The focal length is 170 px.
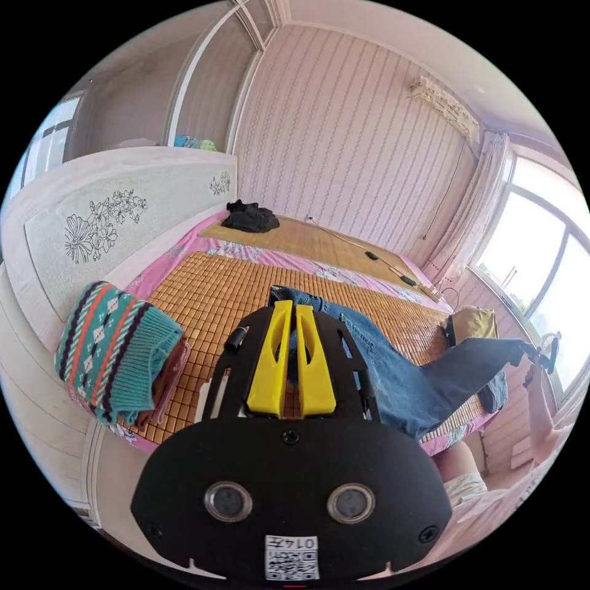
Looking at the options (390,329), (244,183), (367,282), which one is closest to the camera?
(390,329)

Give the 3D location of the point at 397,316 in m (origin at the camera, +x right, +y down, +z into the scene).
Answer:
(0.758, 0.111, 1.186)

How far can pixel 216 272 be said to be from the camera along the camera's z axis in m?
1.011

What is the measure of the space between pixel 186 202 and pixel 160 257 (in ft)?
1.762

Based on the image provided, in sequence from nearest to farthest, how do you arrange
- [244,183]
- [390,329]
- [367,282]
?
1. [390,329]
2. [367,282]
3. [244,183]

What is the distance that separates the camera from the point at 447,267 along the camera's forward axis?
7.327 ft

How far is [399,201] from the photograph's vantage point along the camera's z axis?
215.9cm

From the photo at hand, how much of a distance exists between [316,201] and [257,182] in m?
0.905

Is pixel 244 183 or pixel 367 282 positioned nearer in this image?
pixel 367 282

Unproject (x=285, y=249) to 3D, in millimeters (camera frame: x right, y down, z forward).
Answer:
(-114, -462, 1506)

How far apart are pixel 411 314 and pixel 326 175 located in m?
2.084

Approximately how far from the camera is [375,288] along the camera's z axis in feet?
4.612

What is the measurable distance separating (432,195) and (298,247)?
252.9 cm

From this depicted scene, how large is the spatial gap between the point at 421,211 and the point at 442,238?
69.7 cm

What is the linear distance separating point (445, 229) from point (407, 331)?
273.0cm

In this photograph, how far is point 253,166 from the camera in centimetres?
195.7

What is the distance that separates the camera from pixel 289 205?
2.329m

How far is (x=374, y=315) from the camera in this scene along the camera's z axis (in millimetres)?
1109

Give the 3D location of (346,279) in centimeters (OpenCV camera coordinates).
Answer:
(39.4, -17.6, 137.8)

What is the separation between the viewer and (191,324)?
27.18 inches

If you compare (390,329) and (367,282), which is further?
(367,282)

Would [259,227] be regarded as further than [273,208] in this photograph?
No

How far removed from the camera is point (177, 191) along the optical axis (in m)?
0.966
